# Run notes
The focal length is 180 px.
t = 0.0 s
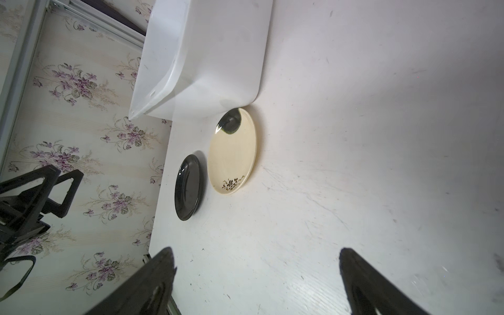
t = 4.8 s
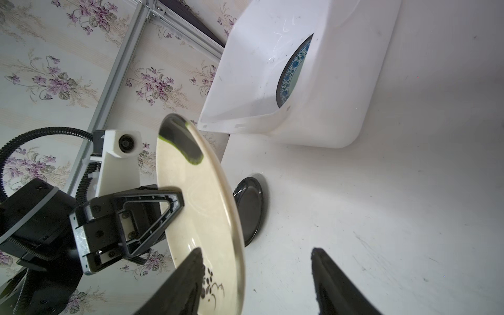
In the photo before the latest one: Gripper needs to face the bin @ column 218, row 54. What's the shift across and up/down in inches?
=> Left 1.8 in, then up 3.7 in.
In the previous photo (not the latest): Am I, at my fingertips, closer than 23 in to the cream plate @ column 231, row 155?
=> Yes.
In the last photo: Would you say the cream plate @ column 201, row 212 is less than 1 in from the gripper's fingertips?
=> No.
